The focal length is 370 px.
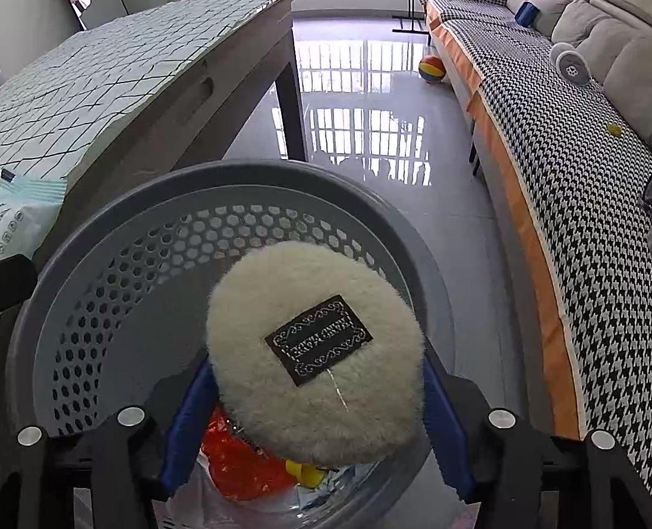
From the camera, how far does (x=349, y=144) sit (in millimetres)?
1528

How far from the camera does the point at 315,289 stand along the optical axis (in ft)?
0.33

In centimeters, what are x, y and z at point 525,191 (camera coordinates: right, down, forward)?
(42.4, -15.3, 68.1)

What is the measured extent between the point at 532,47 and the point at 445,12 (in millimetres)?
572

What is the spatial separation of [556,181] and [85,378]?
0.79 meters

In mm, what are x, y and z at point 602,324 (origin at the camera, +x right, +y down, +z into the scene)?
(410, 89, 421)

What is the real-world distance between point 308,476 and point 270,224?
0.793ft

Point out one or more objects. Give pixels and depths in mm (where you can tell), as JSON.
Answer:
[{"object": "black label", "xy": [316, 361], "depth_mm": 89}, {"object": "coloured ball", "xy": [433, 69], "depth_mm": 1849}, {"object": "basket", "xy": [126, 332], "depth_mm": 276}, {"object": "long sofa", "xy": [631, 165]}]

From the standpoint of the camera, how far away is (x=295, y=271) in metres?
0.11

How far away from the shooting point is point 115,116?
10.81 inches

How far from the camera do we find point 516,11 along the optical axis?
1669 millimetres

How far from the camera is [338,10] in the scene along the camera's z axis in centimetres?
304.0

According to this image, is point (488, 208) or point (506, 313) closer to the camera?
point (506, 313)

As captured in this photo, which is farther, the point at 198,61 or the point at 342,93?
the point at 342,93

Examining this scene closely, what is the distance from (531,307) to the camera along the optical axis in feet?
2.22

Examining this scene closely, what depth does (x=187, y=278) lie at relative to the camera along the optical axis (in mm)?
309

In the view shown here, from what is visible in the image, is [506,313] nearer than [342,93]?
Yes

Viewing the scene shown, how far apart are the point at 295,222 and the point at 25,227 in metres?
0.19
